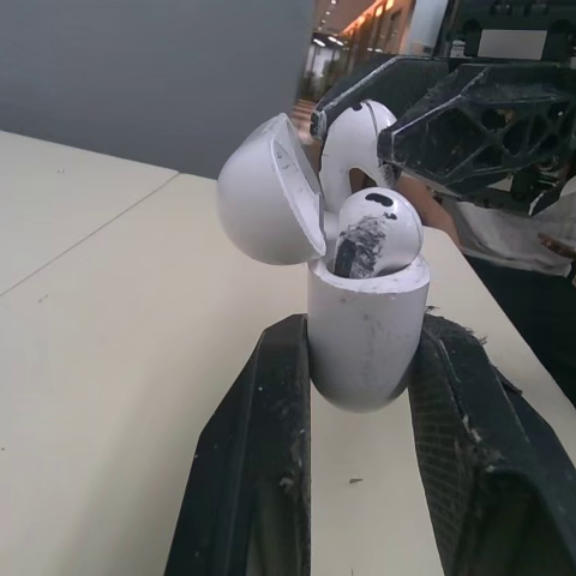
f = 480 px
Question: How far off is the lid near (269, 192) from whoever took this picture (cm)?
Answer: 7.4 centimetres

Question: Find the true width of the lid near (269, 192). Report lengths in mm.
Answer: 18 millimetres

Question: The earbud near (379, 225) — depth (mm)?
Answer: 77 millimetres

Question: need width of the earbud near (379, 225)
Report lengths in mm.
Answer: 14 millimetres

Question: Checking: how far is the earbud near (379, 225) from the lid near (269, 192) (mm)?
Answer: 18 millimetres

